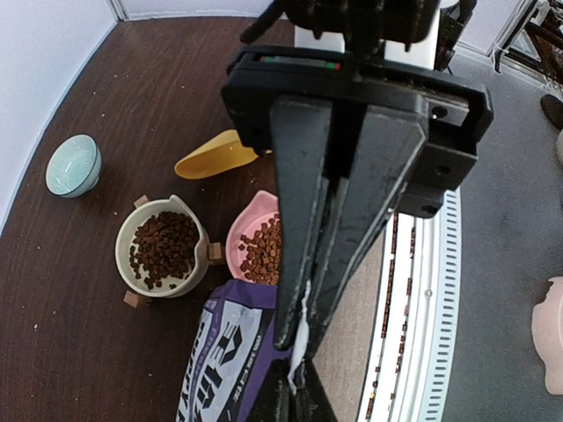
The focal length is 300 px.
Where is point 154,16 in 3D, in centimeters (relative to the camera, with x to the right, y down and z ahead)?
(-35.3, -53.3, 59.2)

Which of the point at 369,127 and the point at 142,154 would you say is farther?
the point at 142,154

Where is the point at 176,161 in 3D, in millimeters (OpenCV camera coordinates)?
(-181, -95, 446)

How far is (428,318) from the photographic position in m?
0.371

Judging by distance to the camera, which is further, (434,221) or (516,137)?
(516,137)

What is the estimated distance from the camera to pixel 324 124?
0.085m

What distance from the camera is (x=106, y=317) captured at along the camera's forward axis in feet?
1.197

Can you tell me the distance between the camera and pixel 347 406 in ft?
1.098

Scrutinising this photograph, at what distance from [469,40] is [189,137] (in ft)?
2.279

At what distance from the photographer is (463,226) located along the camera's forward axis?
16.31 inches

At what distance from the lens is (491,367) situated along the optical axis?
1.121 ft

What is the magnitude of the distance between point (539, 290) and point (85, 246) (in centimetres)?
76.8

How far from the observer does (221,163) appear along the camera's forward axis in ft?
1.374

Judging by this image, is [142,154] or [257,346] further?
[142,154]

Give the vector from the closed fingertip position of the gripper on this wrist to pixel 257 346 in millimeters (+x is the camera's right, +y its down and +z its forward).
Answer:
(-16, 7, 39)

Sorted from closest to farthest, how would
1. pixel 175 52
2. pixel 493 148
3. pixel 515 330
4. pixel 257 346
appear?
pixel 257 346
pixel 515 330
pixel 493 148
pixel 175 52

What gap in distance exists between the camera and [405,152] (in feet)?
0.256

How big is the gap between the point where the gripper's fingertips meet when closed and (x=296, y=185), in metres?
0.064

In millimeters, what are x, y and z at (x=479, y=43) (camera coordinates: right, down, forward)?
(477, -443, 544)

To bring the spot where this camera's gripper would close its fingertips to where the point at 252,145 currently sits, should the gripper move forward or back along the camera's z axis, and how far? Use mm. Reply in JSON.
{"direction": "forward", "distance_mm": 42}

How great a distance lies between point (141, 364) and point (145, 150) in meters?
0.339

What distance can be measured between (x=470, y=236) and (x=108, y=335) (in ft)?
1.875

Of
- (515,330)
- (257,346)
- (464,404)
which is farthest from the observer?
(515,330)

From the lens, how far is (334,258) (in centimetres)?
8.0

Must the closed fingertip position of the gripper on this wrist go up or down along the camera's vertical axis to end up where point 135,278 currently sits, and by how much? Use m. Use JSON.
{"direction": "down", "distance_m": 0.025}

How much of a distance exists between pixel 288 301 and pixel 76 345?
1.486 ft

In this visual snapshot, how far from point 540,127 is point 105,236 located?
2.987 ft
